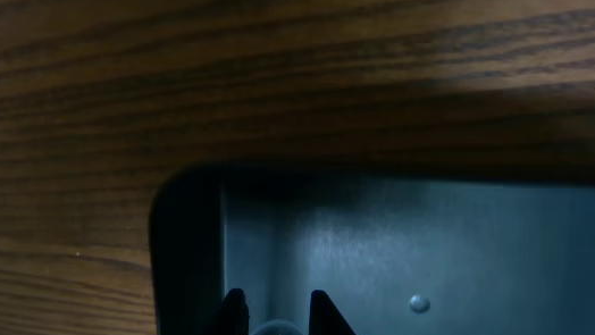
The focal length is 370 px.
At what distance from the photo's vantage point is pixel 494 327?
14.9cm

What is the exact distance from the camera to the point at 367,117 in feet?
0.445

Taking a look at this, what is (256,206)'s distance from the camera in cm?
14.4

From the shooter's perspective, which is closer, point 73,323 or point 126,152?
point 126,152

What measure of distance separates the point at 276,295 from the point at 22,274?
0.400 ft

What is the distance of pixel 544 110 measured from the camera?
131 mm

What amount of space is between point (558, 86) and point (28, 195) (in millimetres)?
211

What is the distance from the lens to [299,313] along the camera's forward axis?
15.1 centimetres

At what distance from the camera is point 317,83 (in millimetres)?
134

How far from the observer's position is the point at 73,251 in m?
0.159

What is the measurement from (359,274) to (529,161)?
2.94 inches

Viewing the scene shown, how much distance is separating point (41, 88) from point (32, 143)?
2.4cm

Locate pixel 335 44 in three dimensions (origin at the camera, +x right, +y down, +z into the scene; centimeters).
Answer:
(1.3, -4.3, 13.0)

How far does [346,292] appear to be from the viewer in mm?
149

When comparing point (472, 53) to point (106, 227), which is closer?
point (472, 53)

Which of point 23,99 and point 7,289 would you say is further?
point 7,289

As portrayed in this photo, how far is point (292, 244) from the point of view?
146mm

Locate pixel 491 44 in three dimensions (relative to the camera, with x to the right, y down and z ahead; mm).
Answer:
(65, -41, 128)

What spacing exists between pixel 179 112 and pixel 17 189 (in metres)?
0.084

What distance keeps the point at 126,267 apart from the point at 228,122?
82 mm

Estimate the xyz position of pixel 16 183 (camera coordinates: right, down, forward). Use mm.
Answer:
(-122, 7, 153)
